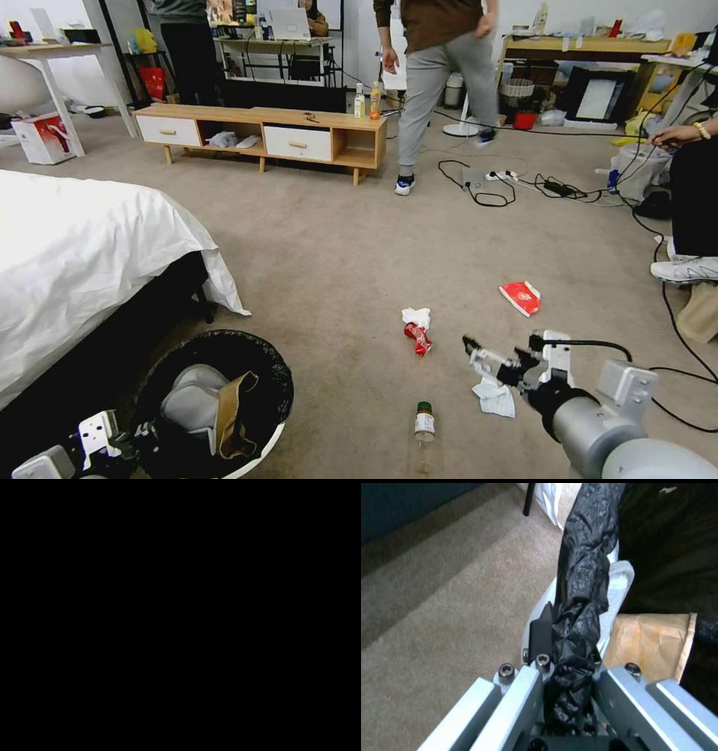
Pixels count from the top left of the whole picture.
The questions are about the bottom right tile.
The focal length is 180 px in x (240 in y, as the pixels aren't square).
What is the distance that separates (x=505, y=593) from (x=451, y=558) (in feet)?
0.556

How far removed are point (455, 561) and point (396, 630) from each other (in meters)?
0.197

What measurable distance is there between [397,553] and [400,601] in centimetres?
11.3

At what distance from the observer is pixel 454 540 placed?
541mm

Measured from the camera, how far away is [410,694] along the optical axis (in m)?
0.358

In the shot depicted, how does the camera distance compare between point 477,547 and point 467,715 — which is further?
point 477,547

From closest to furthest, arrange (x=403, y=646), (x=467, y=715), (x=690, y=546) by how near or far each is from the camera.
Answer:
(x=467, y=715), (x=690, y=546), (x=403, y=646)

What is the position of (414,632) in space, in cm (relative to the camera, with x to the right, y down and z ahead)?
(-27.9, 2.6, 40.5)

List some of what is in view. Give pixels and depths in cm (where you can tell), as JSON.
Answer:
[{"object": "black bag", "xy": [584, 568]}, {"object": "crumpled brown paper bag", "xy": [651, 643], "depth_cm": 18.9}]

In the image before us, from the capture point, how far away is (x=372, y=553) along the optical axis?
1.462 ft

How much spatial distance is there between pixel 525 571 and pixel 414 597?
306 mm

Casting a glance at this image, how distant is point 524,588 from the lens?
0.551m

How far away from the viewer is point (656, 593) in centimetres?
22.1

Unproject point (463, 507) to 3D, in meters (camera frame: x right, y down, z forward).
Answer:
(-0.250, -0.274, 0.605)

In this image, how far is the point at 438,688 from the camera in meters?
0.378

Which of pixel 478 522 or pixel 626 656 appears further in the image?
pixel 478 522

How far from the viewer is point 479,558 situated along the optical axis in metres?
0.542

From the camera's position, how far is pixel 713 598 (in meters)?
0.179
